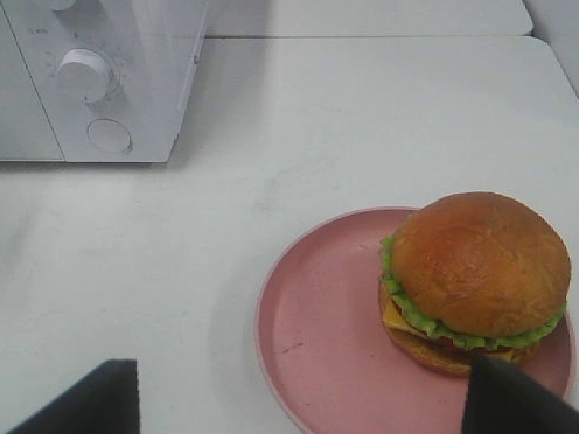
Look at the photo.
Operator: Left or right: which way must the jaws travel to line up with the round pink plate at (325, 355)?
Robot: Right!
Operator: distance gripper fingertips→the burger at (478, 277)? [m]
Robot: The gap is 0.229 m.
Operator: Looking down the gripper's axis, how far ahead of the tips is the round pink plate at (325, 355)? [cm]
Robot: 24.6 cm.
